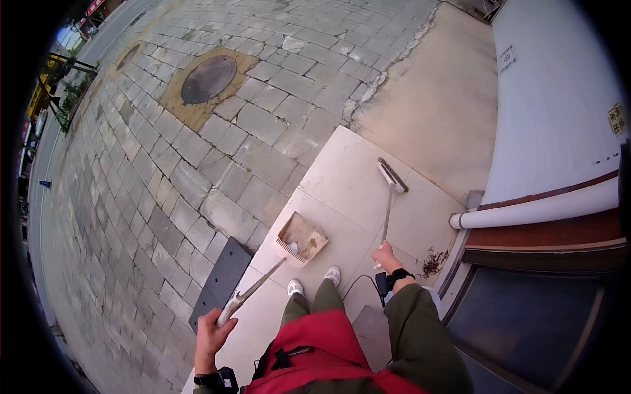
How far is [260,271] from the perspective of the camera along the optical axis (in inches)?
44.05

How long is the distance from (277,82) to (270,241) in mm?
1332

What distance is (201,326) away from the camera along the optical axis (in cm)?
29.8

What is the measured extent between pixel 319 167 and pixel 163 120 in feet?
5.471

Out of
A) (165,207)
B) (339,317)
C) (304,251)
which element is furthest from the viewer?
(165,207)

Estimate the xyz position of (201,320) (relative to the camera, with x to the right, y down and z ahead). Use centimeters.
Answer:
(-26.6, 27.9, 30.8)

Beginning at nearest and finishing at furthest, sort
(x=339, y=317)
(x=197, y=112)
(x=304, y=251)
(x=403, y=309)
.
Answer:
(x=403, y=309), (x=339, y=317), (x=304, y=251), (x=197, y=112)

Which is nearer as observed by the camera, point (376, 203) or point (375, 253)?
point (375, 253)

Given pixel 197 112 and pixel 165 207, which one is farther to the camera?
pixel 197 112

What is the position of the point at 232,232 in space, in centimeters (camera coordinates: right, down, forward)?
(-66.1, 29.6, 130.8)

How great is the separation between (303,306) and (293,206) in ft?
2.001

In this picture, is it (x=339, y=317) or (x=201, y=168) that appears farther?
(x=201, y=168)

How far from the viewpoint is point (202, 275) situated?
3.931ft

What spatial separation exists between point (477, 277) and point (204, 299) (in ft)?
6.404

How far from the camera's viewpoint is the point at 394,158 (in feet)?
4.402

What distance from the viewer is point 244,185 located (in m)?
1.375

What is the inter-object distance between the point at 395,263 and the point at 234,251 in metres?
1.097

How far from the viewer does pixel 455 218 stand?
1223 millimetres

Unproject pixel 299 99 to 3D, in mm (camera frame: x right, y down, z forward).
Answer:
(-218, -753, 1556)

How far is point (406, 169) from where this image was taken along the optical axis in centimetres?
133.1

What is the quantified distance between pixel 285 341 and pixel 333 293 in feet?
1.631

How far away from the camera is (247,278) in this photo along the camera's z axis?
3.676ft

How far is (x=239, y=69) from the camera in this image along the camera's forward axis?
62.44 inches
